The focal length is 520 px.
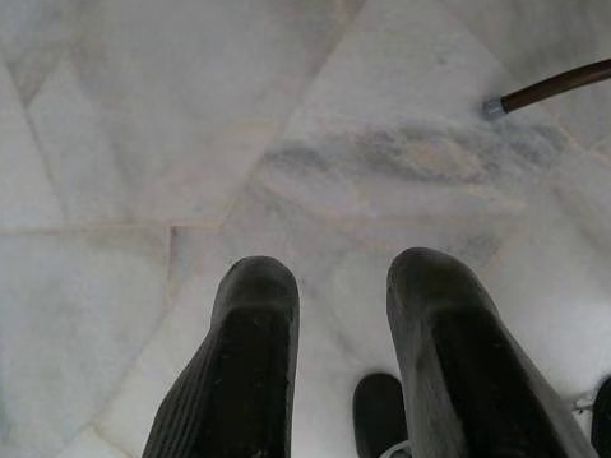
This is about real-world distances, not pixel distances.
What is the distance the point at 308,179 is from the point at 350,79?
0.486 feet

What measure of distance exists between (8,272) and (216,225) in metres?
0.295

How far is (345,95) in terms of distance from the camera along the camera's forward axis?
2.313ft

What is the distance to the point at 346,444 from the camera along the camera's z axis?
0.624 metres

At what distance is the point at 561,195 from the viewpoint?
25.89 inches

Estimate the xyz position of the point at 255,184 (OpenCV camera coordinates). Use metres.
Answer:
(-0.066, -0.058, 0.694)

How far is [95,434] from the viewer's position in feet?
2.145

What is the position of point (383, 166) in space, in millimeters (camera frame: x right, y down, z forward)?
(102, -81, 683)

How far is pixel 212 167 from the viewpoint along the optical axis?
703mm

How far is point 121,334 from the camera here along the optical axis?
2.209 ft

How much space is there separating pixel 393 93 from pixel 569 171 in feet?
0.813

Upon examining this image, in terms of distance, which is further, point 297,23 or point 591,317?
point 297,23

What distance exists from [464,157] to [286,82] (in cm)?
25.9

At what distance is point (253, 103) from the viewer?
714 millimetres

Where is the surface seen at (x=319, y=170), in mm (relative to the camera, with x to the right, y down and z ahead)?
(19, -76, 690)

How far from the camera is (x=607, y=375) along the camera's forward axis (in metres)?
0.618

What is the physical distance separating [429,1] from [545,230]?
1.133ft

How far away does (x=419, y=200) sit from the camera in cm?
67.1

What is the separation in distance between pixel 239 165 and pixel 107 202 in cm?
18.7
